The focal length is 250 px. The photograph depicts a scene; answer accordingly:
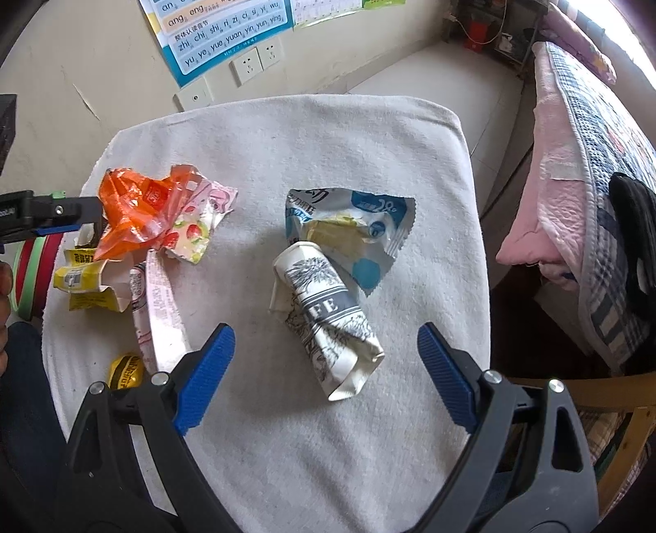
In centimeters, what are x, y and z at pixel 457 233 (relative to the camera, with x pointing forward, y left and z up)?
(19.1, -11.0, 2.1)

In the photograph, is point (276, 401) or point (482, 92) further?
point (482, 92)

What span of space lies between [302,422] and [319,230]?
0.443 ft

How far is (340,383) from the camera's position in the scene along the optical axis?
121 mm

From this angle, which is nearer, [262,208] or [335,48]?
[262,208]

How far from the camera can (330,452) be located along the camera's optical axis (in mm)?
139

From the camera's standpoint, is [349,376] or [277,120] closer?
[349,376]

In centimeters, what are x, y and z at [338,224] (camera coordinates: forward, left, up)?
(16.4, -0.8, 2.2)

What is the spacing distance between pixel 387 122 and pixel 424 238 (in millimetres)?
138

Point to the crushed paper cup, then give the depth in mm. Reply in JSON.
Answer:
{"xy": [328, 319], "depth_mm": 130}

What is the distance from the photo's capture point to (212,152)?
0.241 m

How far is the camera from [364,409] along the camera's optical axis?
5.90 inches

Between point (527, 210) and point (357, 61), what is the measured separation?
0.980m

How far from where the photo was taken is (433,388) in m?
0.151

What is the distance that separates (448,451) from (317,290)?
0.522 feet

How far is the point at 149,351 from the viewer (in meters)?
0.134

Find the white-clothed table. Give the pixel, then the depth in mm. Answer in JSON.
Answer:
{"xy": [328, 135], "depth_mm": 236}

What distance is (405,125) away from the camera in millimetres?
234

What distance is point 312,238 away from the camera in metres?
0.168
